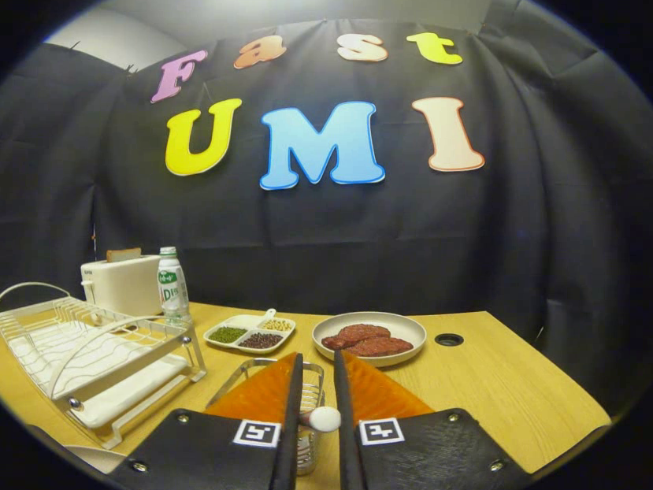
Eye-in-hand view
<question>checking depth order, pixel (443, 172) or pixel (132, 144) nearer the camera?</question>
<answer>pixel (443, 172)</answer>
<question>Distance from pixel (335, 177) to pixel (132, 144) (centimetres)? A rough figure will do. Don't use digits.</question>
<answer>eighty-eight centimetres</answer>
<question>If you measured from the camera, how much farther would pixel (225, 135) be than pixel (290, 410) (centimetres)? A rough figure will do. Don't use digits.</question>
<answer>sixty-three centimetres</answer>
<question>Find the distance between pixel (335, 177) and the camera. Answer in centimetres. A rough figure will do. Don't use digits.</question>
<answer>sixty-seven centimetres</answer>
